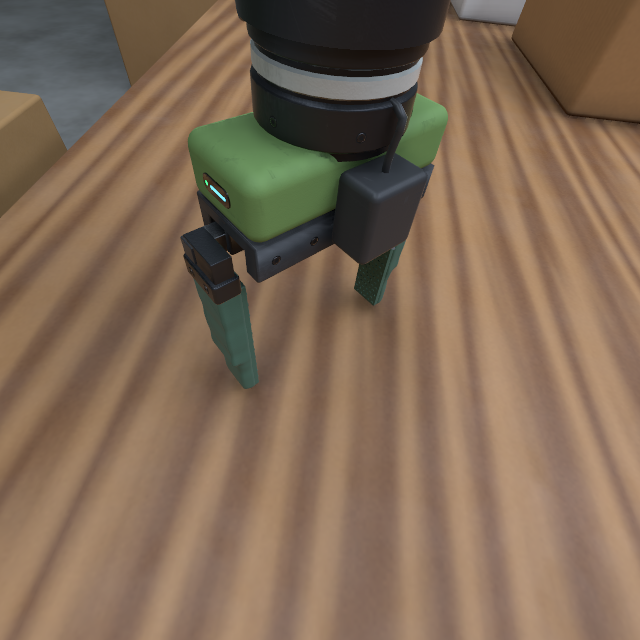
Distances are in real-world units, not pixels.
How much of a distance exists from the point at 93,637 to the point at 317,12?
26.6cm

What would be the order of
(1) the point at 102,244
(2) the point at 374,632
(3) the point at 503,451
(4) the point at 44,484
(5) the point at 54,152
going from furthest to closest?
1. (5) the point at 54,152
2. (1) the point at 102,244
3. (3) the point at 503,451
4. (4) the point at 44,484
5. (2) the point at 374,632

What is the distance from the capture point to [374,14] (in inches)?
3.78

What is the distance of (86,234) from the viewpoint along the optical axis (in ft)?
1.088

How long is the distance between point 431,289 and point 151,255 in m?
0.253

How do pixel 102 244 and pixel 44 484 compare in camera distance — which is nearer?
pixel 44 484

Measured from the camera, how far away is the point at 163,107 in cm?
49.0

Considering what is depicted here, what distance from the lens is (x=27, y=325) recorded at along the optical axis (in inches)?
10.59

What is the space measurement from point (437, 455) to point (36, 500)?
238 millimetres

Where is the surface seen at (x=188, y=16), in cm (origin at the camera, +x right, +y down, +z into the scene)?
(-68.5, -158.0, 186.6)

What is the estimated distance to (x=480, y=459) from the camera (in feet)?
0.765

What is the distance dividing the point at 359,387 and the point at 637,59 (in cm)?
63.4

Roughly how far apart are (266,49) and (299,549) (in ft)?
0.745

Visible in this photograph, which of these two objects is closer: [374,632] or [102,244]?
[374,632]

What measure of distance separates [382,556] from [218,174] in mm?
207

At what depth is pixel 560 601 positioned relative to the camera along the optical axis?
0.627ft

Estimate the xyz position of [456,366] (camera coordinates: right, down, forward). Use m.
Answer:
(0.104, 0.036, 0.274)

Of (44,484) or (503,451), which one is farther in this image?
(503,451)

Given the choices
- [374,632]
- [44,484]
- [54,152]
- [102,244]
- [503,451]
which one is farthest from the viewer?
[54,152]

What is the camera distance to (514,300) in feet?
1.051

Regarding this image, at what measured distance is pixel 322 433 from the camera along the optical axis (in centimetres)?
23.6

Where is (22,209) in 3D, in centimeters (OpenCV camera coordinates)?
(-28.7, -10.7, 34.6)

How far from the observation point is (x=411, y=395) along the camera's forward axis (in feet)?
0.843
